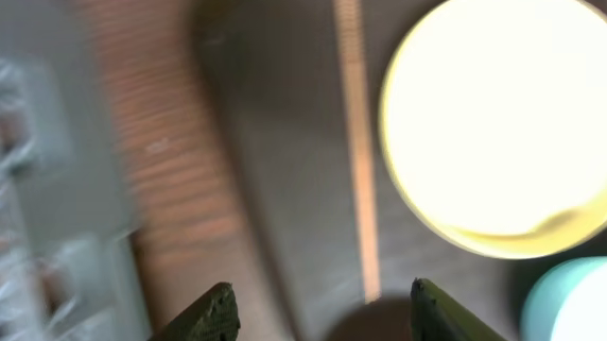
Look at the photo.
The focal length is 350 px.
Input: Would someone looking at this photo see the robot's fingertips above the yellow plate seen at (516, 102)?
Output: no
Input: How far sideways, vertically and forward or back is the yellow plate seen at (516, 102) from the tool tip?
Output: right 14.7 cm; up 1.1 cm; forward 17.9 cm
